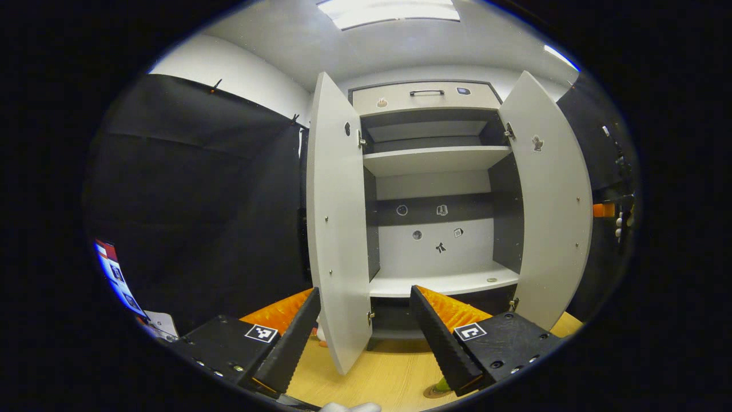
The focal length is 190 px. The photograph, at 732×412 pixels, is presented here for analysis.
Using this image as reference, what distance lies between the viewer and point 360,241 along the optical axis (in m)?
0.414

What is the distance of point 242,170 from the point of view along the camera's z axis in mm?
709

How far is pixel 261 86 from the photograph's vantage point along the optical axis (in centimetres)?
102.1

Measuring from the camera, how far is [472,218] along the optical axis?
0.622 meters

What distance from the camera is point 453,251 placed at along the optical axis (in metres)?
0.630

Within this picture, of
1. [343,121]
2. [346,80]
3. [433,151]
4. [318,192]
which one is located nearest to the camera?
[318,192]

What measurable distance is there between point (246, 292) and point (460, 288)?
877 millimetres

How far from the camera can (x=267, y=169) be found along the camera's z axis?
0.856m

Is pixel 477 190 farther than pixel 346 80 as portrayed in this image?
No

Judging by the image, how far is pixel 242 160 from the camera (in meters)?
0.705

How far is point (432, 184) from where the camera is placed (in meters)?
0.671

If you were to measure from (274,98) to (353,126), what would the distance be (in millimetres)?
1376

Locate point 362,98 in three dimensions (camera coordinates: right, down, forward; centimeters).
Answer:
(-0.9, -40.5, 49.5)

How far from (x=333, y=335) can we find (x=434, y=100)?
0.687m

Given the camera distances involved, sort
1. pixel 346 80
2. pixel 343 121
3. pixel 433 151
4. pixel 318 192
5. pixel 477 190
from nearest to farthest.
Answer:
pixel 318 192
pixel 343 121
pixel 433 151
pixel 477 190
pixel 346 80

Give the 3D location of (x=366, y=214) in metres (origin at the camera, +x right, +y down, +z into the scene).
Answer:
(0.005, 0.023, 0.542)

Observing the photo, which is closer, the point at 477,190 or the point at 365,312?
the point at 365,312

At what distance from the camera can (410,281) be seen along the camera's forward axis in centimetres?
53.0

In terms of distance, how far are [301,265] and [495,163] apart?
3.714 ft

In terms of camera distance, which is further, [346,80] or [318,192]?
[346,80]

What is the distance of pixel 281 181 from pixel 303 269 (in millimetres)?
609

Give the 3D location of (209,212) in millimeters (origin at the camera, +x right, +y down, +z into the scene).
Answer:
(-646, 18, 552)

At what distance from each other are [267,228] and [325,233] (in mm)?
720
